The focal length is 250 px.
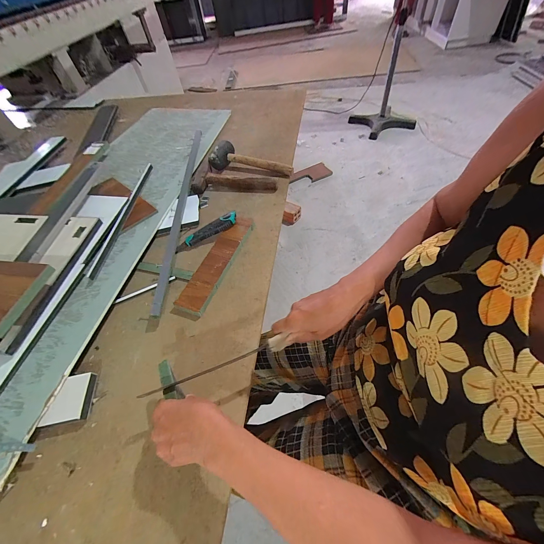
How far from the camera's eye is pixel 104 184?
27.74 inches

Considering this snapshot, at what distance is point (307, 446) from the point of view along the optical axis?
0.390m

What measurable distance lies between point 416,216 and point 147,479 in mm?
532

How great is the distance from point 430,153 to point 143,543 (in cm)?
196.5

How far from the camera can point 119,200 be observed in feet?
2.030

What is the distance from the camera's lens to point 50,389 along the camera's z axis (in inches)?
15.74

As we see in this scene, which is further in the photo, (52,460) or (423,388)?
(52,460)

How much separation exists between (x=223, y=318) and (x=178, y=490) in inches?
9.99

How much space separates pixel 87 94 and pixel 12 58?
0.393 metres

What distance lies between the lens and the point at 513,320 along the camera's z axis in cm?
17.7

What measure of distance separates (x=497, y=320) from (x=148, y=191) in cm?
74.8

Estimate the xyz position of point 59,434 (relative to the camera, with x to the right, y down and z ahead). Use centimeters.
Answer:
(-32.5, 24.9, 38.8)

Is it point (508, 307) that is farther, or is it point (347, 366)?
point (347, 366)

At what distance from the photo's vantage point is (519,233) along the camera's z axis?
0.183 metres

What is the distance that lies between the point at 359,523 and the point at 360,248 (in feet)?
3.736

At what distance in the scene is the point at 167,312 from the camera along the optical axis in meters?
0.506

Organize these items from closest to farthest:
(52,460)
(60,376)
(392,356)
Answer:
(392,356) → (52,460) → (60,376)

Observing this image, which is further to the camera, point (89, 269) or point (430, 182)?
point (430, 182)

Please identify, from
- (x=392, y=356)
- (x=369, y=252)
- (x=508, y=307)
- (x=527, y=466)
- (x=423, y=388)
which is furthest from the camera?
(x=369, y=252)

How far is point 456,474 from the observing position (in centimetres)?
19.4

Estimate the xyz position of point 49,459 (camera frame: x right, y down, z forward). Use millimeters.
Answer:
(-323, 273, 369)

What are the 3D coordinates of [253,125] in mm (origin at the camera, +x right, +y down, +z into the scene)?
(-70, -547, 946)

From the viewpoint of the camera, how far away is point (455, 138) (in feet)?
5.132
